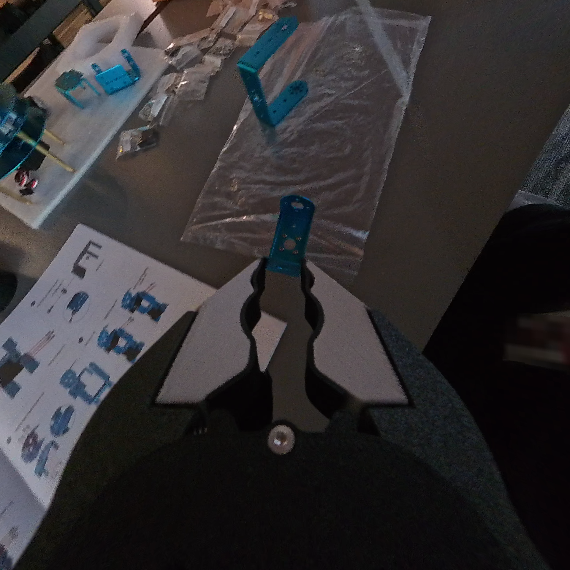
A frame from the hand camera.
the depth at pixel (113, 78) (mm)? Tell me briefly.
=> Looks like 333 millimetres.
Give the depth of pixel (27, 299) relative to the camera. (Unit: mm) Tell me briefly.
=> 265 millimetres.
Camera-to-pixel (14, 362) range (mm)? Tell me briefly.
=> Somewhere near 238 millimetres.
Say how far pixel (113, 78) is from pixel (27, 299). (Unit: mm) Answer in a sentence.
=> That's roughly 315 millimetres.
Tell me the distance between the camera and pixel (7, 373). (Unit: mm) Tell me briefly.
=> 235 millimetres from the camera.
Depth ordering question: pixel (112, 245) in front of pixel (458, 96) relative to the camera? Answer yes or no.
=> no
